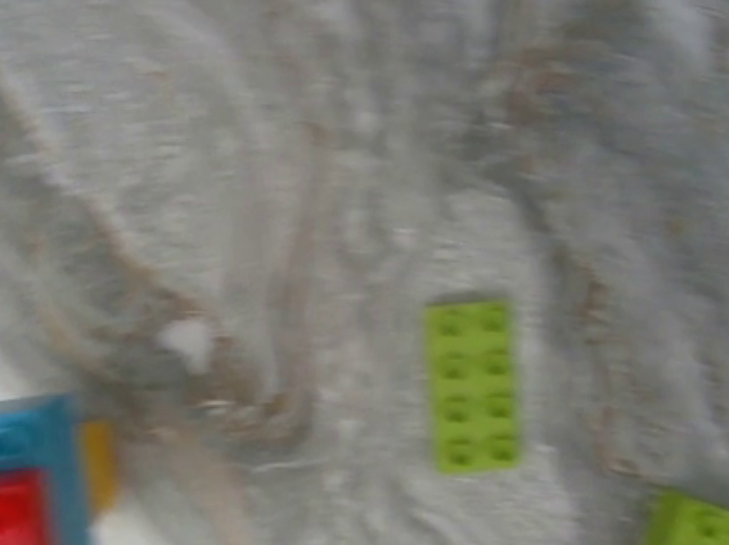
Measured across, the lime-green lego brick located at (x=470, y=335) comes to 0.031 m.
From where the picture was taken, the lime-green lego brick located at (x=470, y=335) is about 0.261 m away.
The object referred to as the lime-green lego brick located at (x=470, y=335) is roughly 0.062 m long.
